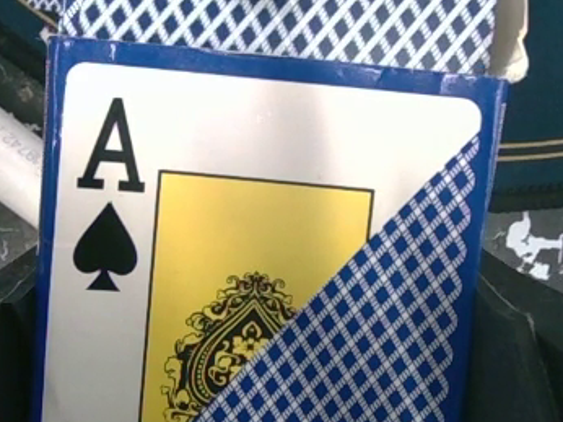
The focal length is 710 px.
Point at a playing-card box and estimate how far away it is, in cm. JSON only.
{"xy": [266, 183], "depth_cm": 10.2}
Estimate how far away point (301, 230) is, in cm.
10.2
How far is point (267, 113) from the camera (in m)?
0.102
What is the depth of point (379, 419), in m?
0.103
